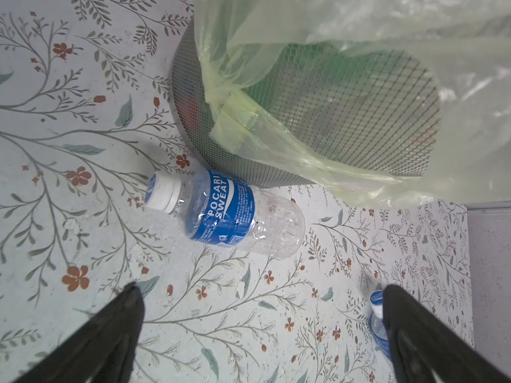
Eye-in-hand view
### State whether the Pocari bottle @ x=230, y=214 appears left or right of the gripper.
Left.

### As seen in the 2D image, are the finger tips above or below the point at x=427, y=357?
Above.

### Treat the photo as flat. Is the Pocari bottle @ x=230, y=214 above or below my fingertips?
Above.

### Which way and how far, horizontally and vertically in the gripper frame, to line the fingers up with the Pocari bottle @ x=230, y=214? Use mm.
34 mm to the left, 54 mm down.

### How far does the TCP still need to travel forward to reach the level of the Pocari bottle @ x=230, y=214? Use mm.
~111 mm.

